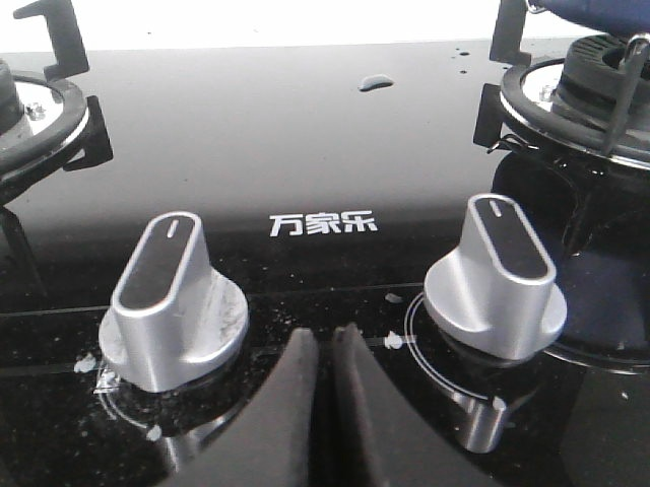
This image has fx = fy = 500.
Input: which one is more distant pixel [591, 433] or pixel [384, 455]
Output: Pixel [591, 433]
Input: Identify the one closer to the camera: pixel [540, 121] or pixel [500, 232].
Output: Pixel [500, 232]
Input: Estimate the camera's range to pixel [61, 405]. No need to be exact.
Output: 148 millimetres
